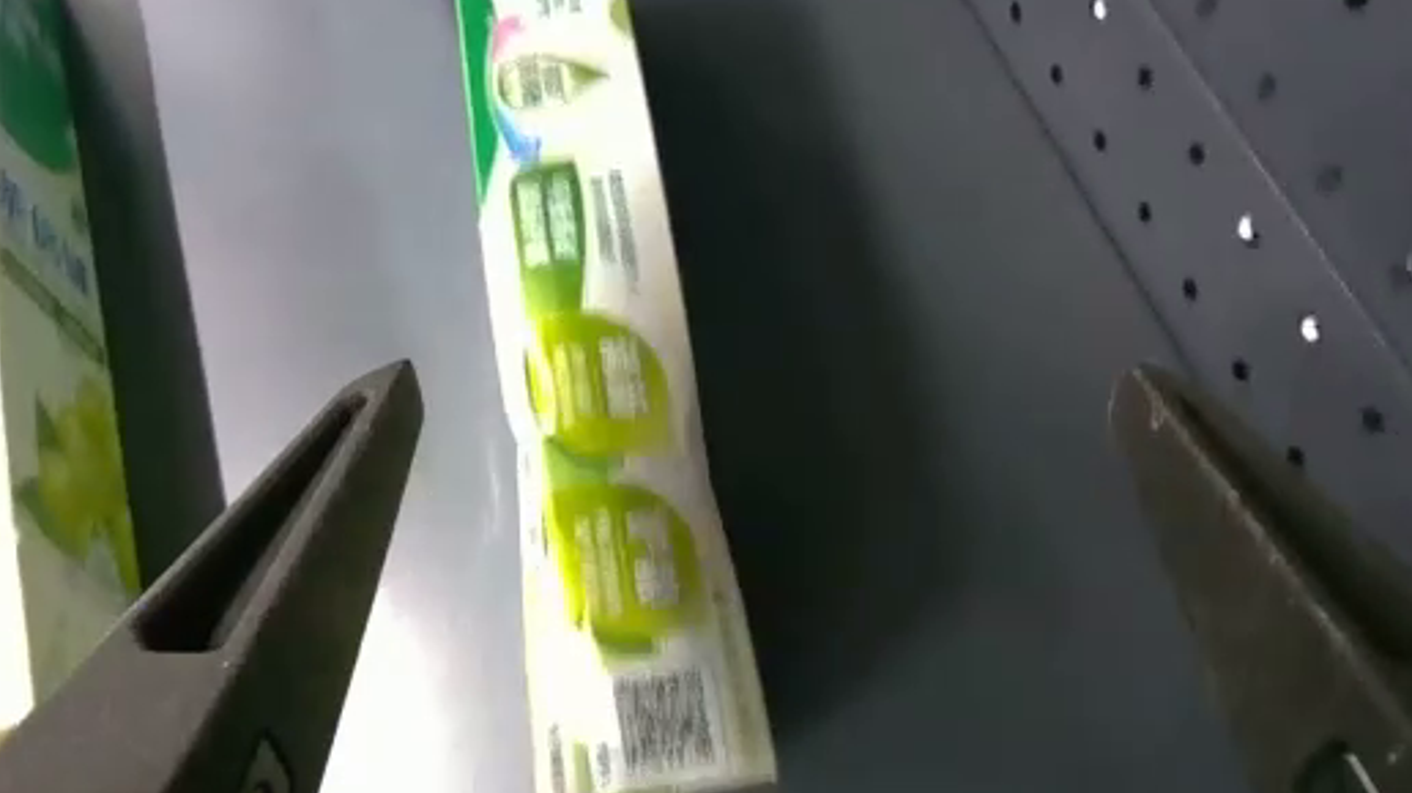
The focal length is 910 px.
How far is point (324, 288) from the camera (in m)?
0.23
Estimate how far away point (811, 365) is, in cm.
23.3
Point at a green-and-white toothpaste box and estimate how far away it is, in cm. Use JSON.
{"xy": [649, 720], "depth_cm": 14.6}
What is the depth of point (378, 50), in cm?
25.7
